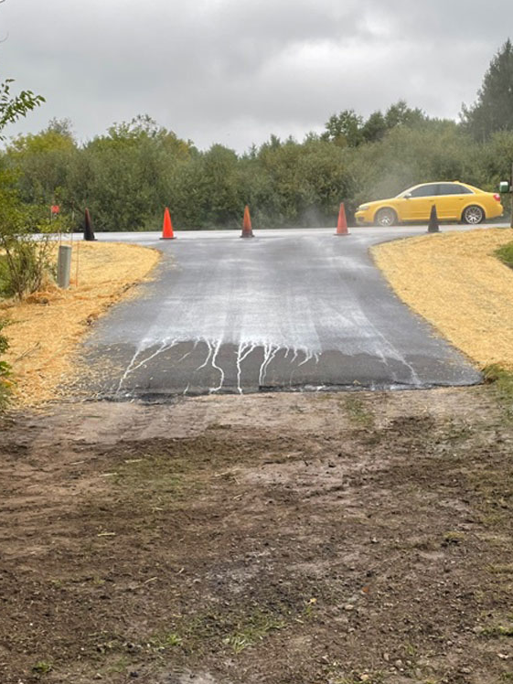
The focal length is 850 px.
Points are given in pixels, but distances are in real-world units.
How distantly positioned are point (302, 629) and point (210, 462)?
247 cm

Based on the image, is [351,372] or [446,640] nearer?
[446,640]

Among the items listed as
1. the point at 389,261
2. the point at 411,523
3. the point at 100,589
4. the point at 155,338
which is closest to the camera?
the point at 100,589

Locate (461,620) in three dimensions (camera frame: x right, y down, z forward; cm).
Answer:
(90, 122, 374)

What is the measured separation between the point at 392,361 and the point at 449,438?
106 inches

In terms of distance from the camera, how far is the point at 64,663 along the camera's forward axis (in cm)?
348

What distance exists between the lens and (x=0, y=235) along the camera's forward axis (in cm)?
1100

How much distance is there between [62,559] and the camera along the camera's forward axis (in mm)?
4432

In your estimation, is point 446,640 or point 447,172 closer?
point 446,640

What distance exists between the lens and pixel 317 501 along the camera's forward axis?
17.2 feet

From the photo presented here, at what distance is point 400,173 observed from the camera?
129 feet

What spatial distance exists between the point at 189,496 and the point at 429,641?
212 cm

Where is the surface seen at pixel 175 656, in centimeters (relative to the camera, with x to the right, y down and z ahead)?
(-34, 130, 352)

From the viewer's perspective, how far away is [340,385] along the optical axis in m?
8.36

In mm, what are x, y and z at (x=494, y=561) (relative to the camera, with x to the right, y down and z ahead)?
(1200, 1106, 4295)

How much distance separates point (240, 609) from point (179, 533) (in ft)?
3.11

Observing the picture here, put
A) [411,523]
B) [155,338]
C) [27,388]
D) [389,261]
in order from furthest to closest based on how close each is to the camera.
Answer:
[389,261]
[155,338]
[27,388]
[411,523]

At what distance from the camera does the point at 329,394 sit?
8.03 m

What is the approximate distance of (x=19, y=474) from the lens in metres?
5.92

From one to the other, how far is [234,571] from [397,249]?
47.9 feet

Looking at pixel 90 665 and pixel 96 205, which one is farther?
pixel 96 205

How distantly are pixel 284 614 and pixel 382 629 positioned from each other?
1.47ft

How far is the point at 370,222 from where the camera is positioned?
2876cm
